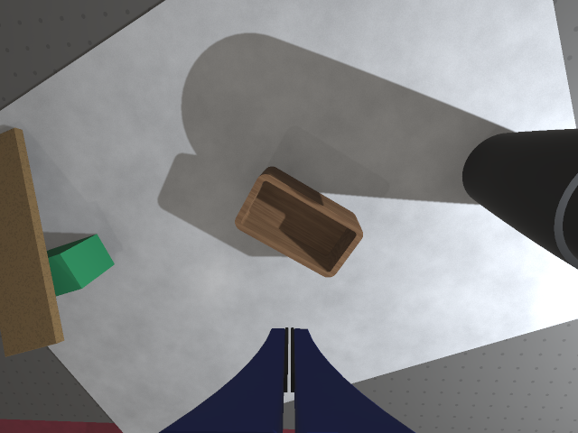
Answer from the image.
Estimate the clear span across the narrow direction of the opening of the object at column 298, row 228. 4.5 cm
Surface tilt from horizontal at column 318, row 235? 0 deg
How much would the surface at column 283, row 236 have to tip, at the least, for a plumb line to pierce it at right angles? 89 deg
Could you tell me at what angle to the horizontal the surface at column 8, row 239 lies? 22 deg
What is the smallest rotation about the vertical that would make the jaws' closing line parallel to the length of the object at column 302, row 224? 30 deg
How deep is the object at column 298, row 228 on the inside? 3.4 cm
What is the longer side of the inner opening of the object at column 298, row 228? 9.1 cm
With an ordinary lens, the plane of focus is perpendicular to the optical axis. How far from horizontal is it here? 19 deg
